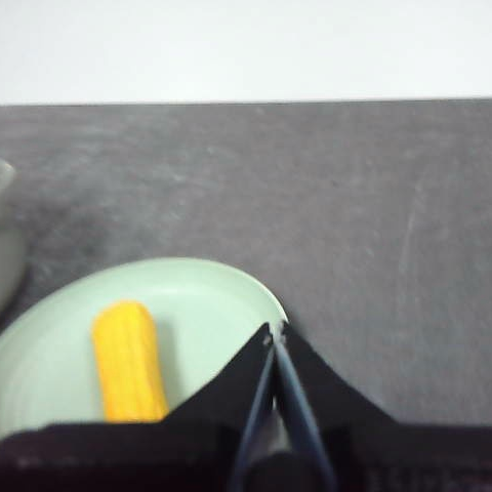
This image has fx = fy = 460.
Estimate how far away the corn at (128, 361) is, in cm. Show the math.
Actual size ≈ 3.6 cm
Edge pixels: (97, 367), (158, 357)
Size in pixels = √((158 − 97)² + (367 − 357)²) = 62 px
Distance from the camera = focal length × actual size ÷ size in pixels = 460 × 3.6 ÷ 62 = 26.7 cm
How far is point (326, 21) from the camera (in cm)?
70.1
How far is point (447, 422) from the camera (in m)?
0.27
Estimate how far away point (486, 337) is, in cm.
32.4
